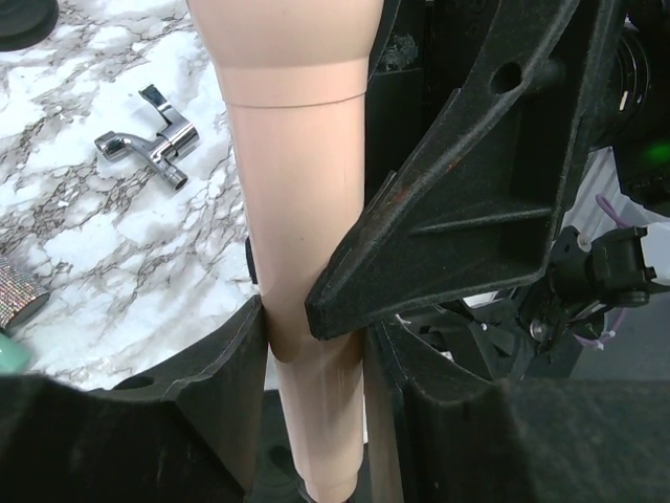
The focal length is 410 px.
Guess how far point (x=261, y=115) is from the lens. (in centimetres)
I'd say 8.8 cm.
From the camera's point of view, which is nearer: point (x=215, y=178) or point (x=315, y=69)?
That's point (x=315, y=69).
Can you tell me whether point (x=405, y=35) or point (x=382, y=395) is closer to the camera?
The nearer one is point (x=382, y=395).
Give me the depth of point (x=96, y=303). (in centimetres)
Depth: 35.4 cm.
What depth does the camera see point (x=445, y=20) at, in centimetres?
13.7 cm, roughly.
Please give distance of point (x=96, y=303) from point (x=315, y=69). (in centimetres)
Somewhere around 35.0 cm.
